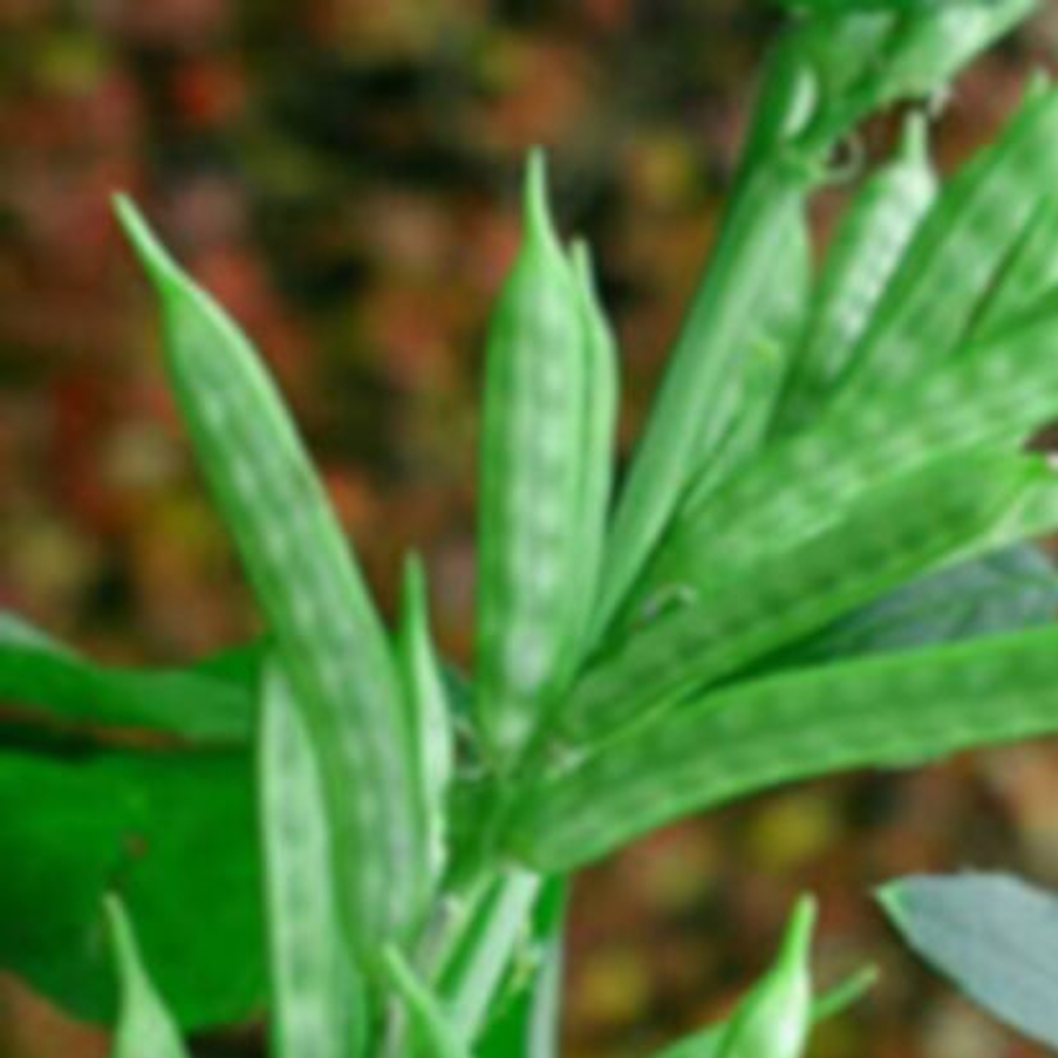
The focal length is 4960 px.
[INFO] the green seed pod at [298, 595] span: 0.08 metres
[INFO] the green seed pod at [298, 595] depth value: 0.49 metres
